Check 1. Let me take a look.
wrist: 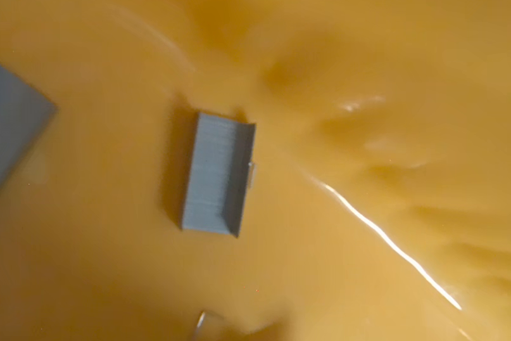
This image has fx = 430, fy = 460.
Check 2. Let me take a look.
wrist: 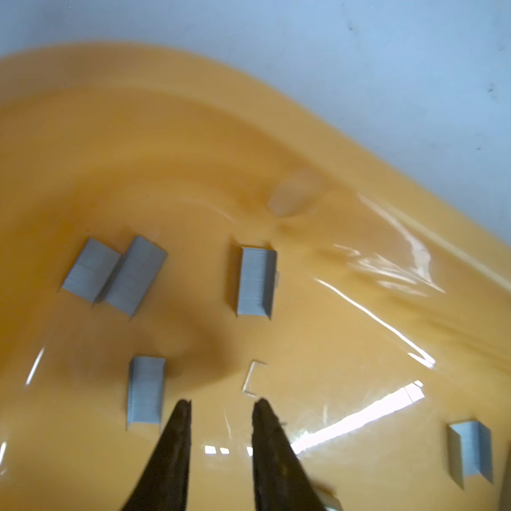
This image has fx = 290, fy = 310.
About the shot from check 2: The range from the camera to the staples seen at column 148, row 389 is 11 centimetres.
